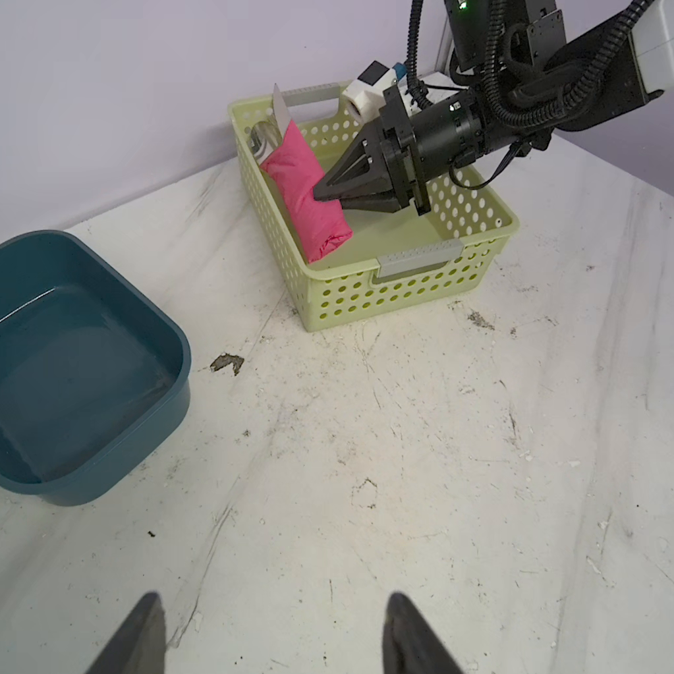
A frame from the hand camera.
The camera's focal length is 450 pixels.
[INFO] the empty dark teal plastic tub seen at (41, 360) distance from lens: 16.7 in.
[INFO] L/R of the empty dark teal plastic tub seen at (41, 360) w.r.t. gripper: Left.
